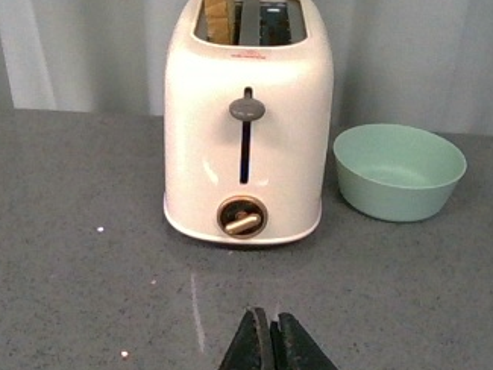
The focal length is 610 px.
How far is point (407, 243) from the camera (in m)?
0.52
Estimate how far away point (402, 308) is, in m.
0.45
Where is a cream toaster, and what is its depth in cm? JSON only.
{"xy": [249, 102], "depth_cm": 40.8}
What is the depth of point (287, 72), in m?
0.42
